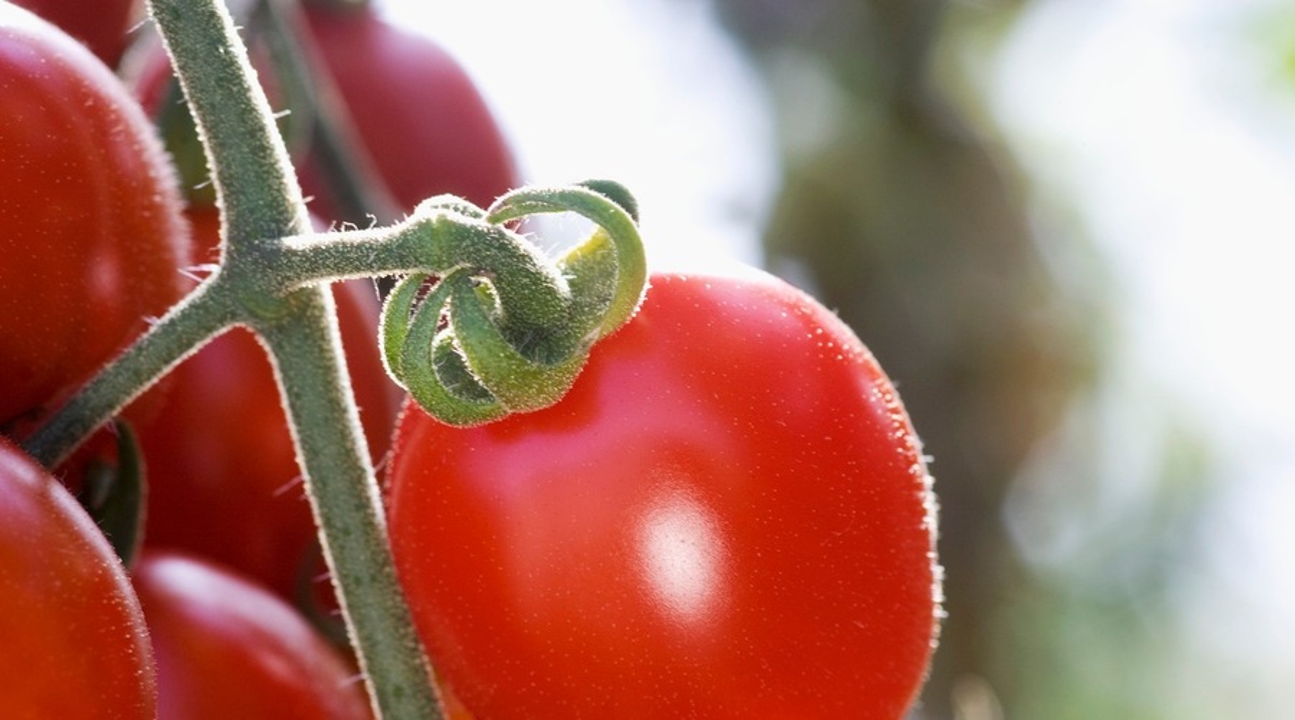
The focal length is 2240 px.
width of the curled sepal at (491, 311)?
1.6 cm
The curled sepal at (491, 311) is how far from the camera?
12.4 cm
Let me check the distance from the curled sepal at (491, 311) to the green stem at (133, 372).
2.1 cm
